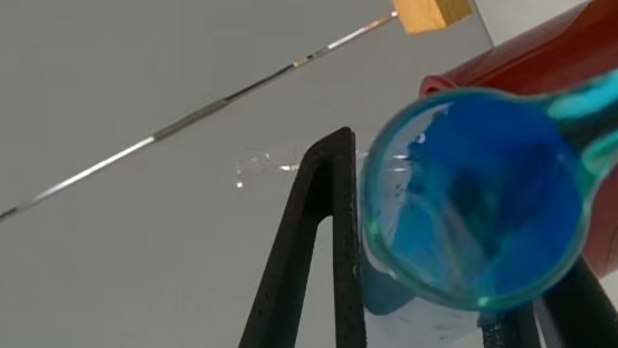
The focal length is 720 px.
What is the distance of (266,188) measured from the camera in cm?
42.3

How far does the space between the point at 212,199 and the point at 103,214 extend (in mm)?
61

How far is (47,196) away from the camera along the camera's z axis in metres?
0.407

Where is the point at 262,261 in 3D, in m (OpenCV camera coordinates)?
(-0.027, 0.052, 0.431)

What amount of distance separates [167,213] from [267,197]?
5.8 cm

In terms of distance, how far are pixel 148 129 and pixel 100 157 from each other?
0.031 metres

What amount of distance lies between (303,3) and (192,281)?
0.172 meters

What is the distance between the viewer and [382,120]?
0.423 m

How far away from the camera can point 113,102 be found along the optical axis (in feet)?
1.322

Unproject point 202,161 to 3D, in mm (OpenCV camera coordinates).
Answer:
(-60, -7, 416)

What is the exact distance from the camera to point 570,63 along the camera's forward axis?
0.660ft

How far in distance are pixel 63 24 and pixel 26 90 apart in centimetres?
4.1

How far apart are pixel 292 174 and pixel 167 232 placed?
79 millimetres

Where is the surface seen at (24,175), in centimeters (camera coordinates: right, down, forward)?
(-15.5, 0.1, 40.2)

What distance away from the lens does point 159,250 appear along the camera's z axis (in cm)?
42.1

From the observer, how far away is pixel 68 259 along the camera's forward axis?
41.4cm

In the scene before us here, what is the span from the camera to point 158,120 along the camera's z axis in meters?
0.408

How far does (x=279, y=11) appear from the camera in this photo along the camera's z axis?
0.406 metres
